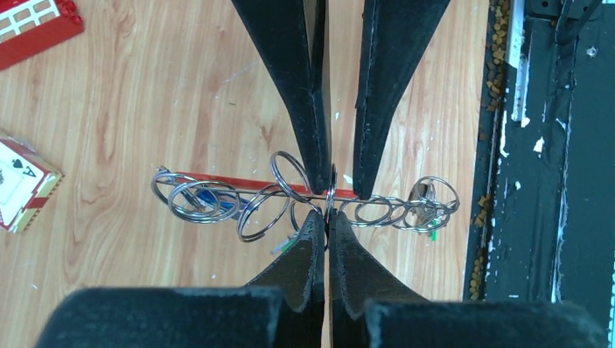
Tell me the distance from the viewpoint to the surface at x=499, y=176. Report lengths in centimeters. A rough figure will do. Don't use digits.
thirty-five centimetres

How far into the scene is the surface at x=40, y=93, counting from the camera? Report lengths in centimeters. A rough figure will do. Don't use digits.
thirty-nine centimetres

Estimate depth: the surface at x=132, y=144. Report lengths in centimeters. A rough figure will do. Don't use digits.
thirty-eight centimetres

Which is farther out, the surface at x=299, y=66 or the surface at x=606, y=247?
the surface at x=606, y=247

